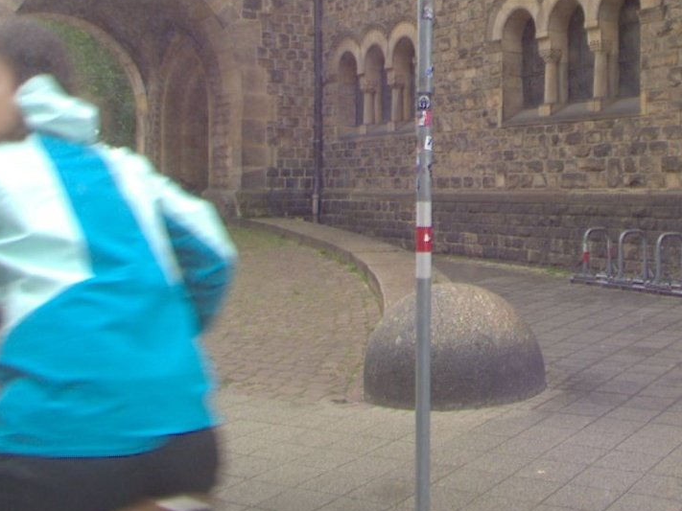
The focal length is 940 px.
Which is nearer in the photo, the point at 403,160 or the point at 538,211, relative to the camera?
the point at 538,211

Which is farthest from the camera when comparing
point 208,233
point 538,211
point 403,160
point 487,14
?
point 403,160

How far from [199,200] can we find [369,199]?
1563 centimetres

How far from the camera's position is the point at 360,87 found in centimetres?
1873

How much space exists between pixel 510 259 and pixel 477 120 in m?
2.30

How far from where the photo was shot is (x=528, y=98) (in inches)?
559

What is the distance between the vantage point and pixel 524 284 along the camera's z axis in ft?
39.0

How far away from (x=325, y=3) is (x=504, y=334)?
14.0 metres

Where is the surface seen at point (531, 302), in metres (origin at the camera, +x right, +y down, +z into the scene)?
(2.12, 0.51, 10.40)

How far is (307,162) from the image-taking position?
63.4 feet

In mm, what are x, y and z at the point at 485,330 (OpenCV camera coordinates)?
(956, 479, 6207)

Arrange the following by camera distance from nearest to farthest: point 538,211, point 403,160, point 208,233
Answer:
1. point 208,233
2. point 538,211
3. point 403,160

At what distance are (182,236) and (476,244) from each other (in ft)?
43.0

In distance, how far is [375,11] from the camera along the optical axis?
17.3 metres

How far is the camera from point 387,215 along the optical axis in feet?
55.9

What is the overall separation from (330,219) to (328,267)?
575 centimetres

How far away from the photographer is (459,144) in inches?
594

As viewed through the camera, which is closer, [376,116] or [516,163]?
[516,163]

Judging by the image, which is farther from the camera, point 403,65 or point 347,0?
point 347,0

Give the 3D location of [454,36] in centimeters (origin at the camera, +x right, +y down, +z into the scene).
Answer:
(185, -344, 1515)

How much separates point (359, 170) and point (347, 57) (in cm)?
234

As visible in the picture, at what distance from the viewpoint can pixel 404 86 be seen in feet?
55.9

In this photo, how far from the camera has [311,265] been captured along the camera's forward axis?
44.3 ft
